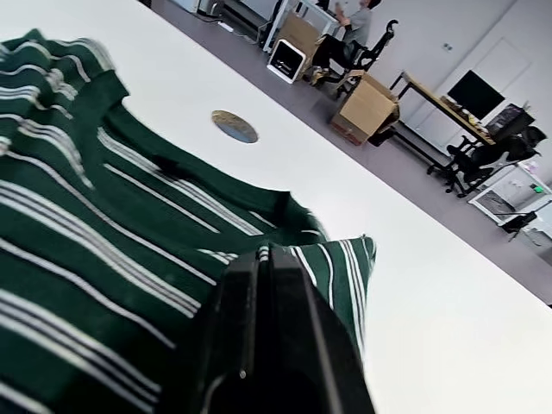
camera to the spot at pixel (101, 270) distance pls
Use a full sentence.
Answer:
The distance between the camera and the spot at pixel (101, 270) comes out to 8.2 centimetres.
How much distance lies between the spot at pixel (31, 104) and the spot at pixel (30, 316), point to point? Use a full sentence.
Answer:
The real-world distance between the spot at pixel (31, 104) and the spot at pixel (30, 316) is approximately 8.5 centimetres.
Could you estimate how far the spot at pixel (31, 104) is from the camera? Use a full sentence.
Answer:
Seen from the camera, the spot at pixel (31, 104) lies at a depth of 10.1 centimetres.
Okay, the spot at pixel (232, 126) versus the spot at pixel (285, 275): which one's closer to the camera? Use a full sentence.
Answer:
For the spot at pixel (232, 126) versus the spot at pixel (285, 275), closer to the camera is the spot at pixel (285, 275).
